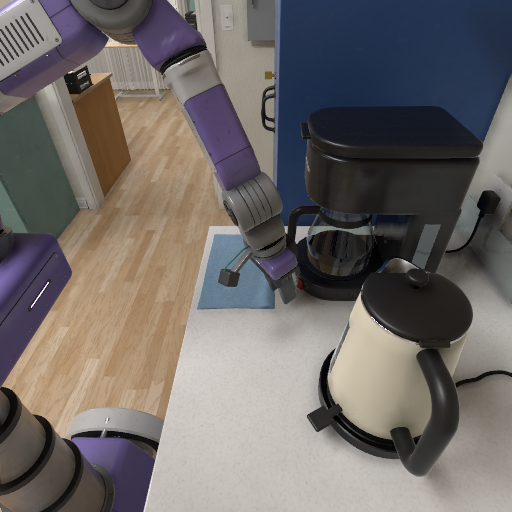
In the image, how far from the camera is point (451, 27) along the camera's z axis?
0.636 meters

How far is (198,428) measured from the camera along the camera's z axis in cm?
50.7

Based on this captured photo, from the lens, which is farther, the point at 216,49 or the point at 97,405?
the point at 216,49

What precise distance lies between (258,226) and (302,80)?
364 mm

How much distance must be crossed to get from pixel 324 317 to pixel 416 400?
0.860ft

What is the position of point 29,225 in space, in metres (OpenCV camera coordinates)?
(-1.366, -0.184, 2.119)

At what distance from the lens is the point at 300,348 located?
0.608 meters

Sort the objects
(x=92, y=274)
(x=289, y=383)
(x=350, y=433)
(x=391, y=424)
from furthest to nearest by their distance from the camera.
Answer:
(x=92, y=274)
(x=289, y=383)
(x=350, y=433)
(x=391, y=424)

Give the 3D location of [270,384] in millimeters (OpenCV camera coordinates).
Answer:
(23, 204, 557)

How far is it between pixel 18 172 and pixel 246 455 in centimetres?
218.9

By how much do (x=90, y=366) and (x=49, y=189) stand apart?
130.7 centimetres

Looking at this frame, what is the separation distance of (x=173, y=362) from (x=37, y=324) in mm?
1188

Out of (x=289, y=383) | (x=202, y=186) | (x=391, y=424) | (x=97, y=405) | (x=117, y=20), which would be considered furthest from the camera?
(x=202, y=186)

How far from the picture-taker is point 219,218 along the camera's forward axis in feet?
8.396

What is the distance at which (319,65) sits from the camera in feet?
2.238

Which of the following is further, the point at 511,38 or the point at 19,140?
the point at 19,140

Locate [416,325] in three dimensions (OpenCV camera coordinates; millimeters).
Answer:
(167, 72, 365)

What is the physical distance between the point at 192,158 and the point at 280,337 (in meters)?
3.010

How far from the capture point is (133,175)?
311.2 cm

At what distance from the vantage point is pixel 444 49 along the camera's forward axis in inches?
25.91

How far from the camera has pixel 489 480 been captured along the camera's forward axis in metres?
0.449

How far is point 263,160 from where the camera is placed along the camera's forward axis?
2.404 metres

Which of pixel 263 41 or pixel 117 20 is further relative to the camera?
pixel 263 41
